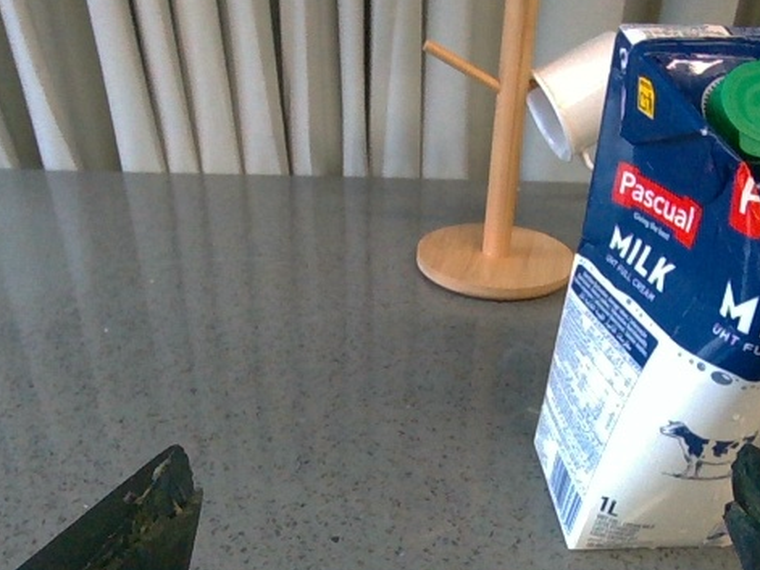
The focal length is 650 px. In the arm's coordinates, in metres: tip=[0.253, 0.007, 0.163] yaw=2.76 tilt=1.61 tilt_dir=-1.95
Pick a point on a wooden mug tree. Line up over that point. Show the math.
Wooden mug tree: pixel (492, 260)
Where the gripper would land: below the picture
Error right in the picture ≈ 0.074 m
Error up in the picture ≈ 0.391 m
Picture right, in the arm's axes = (cos(yaw), sin(yaw)) = (cos(2.76), sin(2.76)) = (-0.928, 0.372)
Picture up, in the arm's axes = (-sin(yaw), cos(yaw)) = (-0.372, -0.928)
Move = error right × picture right + error up × picture up = 0.074 × (-0.928, 0.372) + 0.391 × (-0.372, -0.928) = (-0.214, -0.335) m
Goal = tip + move = (0.253, 0.007) + (-0.214, -0.335) = (0.039, -0.328) m
Length of the move = √((-0.214)² + (-0.335)²) = 0.398 m
Lined up before the move (within 0.02 m)? 0.398 ≥ 0.02, so no
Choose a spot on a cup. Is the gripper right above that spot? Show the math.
Cup: pixel (567, 100)
Where the gripper would land: below the picture
Error right in the picture ≈ 0.109 m
Error up in the picture ≈ 0.371 m
Picture right, in the arm's axes = (cos(yaw), sin(yaw)) = (cos(2.76), sin(2.76)) = (-0.928, 0.372)
Picture up, in the arm's axes = (-sin(yaw), cos(yaw)) = (-0.372, -0.928)
Move = error right × picture right + error up × picture up = 0.109 × (-0.928, 0.372) + 0.371 × (-0.372, -0.928) = (-0.239, -0.304) m
Goal = tip + move = (0.253, 0.007) + (-0.239, -0.304) = (0.014, -0.297) m
Length of the move = √((-0.239)² + (-0.304)²) = 0.387 m
Lined up (within 0.02 m)? 0.387 ≥ 0.02, so no
